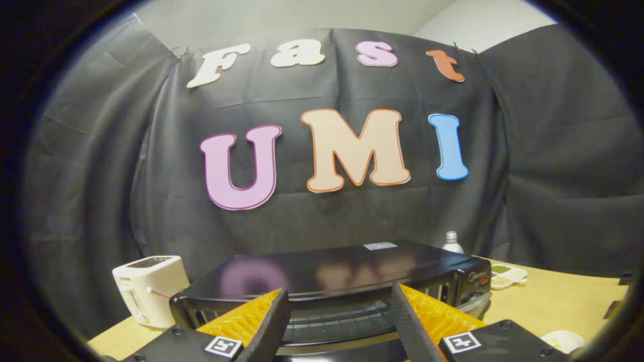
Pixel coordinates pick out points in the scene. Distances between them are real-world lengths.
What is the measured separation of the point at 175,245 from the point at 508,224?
1453 mm

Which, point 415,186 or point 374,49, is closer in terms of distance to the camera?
point 415,186

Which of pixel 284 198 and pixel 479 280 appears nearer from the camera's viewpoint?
pixel 479 280

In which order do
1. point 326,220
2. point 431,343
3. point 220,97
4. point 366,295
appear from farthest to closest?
point 220,97 → point 326,220 → point 366,295 → point 431,343

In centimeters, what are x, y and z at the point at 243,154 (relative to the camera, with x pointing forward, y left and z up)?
(68.7, 26.5, 10.9)

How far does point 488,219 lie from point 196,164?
1200mm

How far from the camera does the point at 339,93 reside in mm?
731

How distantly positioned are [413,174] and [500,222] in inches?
22.59

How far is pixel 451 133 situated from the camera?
73.8cm

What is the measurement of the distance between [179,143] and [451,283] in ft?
3.028

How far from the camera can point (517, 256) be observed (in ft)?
2.084

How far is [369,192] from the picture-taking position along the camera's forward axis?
66.9 cm

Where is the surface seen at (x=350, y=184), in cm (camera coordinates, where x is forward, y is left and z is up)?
(66.9, -8.8, -1.1)

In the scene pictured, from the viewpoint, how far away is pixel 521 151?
68.3 centimetres

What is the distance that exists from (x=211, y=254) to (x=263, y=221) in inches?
9.55

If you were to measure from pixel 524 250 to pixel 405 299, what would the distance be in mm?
1046

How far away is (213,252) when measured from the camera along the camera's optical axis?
63.2 centimetres

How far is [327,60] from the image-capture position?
0.772 meters

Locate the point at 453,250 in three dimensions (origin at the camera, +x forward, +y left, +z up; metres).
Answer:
(0.397, -0.297, -0.174)

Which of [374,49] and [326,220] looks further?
[374,49]

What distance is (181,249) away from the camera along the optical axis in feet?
2.053

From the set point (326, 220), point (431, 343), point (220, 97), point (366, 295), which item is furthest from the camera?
point (220, 97)

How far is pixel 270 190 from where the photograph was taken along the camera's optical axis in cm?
66.0
